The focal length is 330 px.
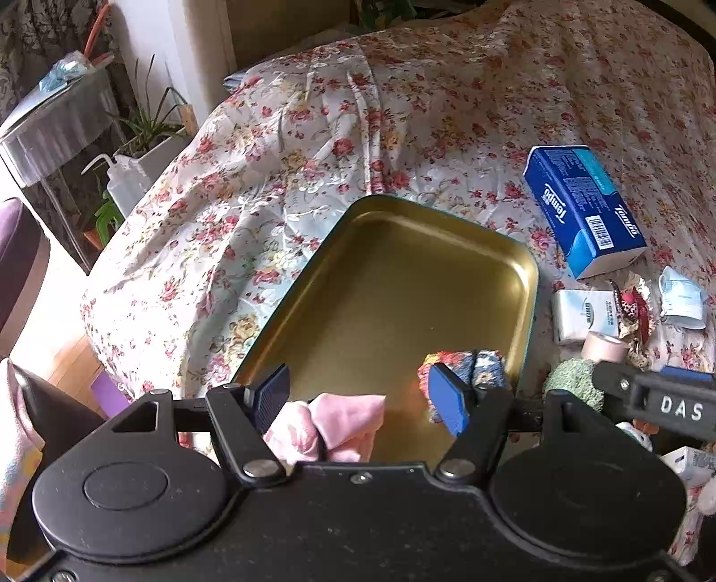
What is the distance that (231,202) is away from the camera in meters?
0.382

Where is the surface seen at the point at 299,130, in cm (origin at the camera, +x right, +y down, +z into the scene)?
(-7.6, -19.6, 36.7)

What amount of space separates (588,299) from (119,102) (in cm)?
103.5

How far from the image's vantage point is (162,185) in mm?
393

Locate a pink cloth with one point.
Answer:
(331,425)

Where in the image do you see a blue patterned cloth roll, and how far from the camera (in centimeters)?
[475, 363], 23.1 centimeters

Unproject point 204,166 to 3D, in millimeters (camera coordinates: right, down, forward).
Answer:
(-210, -169, 390)

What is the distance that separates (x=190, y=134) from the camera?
51.2cm

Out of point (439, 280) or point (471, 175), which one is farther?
point (471, 175)

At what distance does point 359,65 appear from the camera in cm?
38.1

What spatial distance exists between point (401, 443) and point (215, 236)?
29.1 cm

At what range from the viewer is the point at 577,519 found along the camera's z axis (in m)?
0.039

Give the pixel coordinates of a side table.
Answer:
(54, 130)

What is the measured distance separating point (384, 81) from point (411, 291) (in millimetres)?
282

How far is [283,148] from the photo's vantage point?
377 millimetres

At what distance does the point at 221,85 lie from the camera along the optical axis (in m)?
0.419

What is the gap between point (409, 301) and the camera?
0.312 m

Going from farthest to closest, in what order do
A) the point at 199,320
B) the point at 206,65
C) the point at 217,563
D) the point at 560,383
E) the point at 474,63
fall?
the point at 474,63, the point at 206,65, the point at 199,320, the point at 560,383, the point at 217,563

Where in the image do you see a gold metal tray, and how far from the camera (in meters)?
(403, 269), 0.330 meters

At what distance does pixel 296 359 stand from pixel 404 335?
0.097 meters

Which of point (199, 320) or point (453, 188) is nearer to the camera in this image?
point (199, 320)
